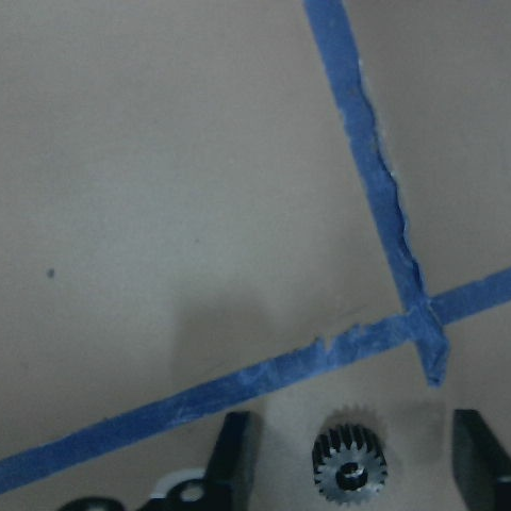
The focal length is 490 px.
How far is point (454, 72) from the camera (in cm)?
13.4
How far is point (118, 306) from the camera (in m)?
0.140
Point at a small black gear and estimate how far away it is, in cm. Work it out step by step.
Pixel: (348, 462)
Endpoints: (313, 463), (385, 463)
Size in the image = 385 - 313 = 72 px
Physical size ~ 2.2 cm
Depth = focal length * physical size / size in the image = 490 * 2.2 / 72 = 15.0 cm
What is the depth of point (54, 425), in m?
0.146
